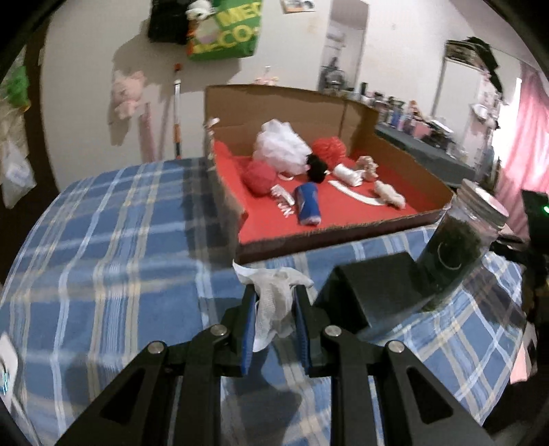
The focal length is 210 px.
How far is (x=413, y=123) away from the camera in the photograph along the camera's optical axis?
108.7cm

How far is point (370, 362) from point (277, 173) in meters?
0.298

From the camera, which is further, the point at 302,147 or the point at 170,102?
the point at 170,102

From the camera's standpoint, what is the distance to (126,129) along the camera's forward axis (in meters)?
0.837

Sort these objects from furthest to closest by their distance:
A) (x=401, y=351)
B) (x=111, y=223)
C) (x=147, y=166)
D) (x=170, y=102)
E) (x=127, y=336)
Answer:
(x=170, y=102), (x=147, y=166), (x=111, y=223), (x=127, y=336), (x=401, y=351)

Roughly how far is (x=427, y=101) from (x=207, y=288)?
2245 mm

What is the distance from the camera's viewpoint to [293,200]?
10.45 inches

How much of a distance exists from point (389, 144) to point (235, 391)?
471 mm

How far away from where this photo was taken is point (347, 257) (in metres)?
0.199

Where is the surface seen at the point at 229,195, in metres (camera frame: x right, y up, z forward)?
(-0.035, 0.033, 0.156)

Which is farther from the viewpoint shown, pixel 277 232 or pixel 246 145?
pixel 246 145

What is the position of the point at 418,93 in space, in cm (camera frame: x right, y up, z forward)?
(125.0, 126.5, 117.8)

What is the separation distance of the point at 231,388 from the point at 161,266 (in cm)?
11.9

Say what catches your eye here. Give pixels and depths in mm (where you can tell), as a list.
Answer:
- black box (371, 288): 104 mm
- crumpled white cloth (275, 295): 119 mm
- blue roll (307, 206): 244 mm
- cardboard box (343, 233): 192 mm
- black scrunchie (317, 168): 301 mm
- white mesh pouf (281, 148)

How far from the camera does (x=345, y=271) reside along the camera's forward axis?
11.0 cm

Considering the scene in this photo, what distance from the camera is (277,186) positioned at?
27.0 centimetres

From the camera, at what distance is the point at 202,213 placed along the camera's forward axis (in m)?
0.234

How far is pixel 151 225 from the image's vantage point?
20.8 cm
